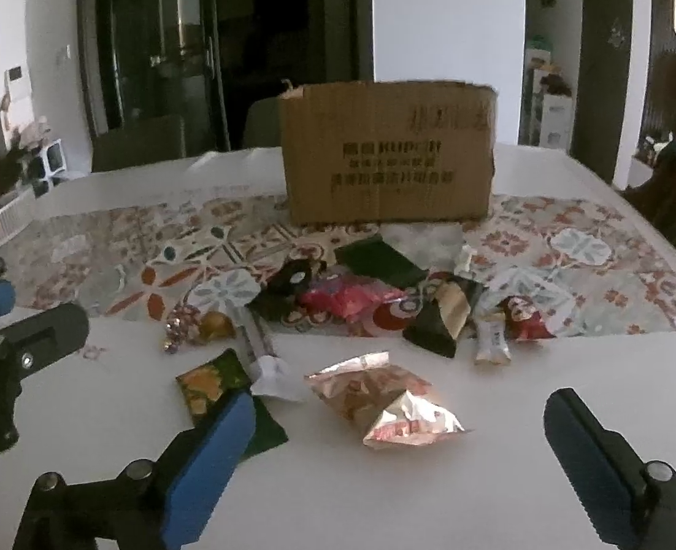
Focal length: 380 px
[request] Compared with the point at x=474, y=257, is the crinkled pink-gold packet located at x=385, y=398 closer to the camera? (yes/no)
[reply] yes
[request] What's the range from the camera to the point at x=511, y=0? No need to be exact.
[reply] approximately 107 centimeters
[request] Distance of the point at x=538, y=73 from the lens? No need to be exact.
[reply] approximately 302 centimeters
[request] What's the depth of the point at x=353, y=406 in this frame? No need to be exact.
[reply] approximately 20 centimeters
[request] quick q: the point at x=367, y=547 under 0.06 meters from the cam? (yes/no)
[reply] no
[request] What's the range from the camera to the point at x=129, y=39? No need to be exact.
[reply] approximately 148 centimeters
